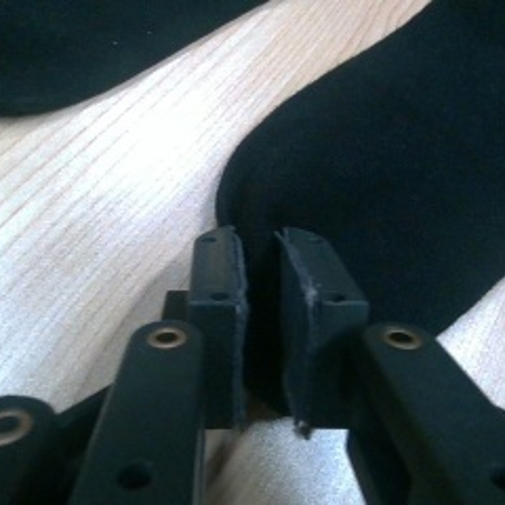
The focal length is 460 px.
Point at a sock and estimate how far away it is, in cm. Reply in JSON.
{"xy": [426, 158], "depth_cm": 12.1}
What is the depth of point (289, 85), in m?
0.142
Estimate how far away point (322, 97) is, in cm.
12.7
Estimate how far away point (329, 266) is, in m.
0.083
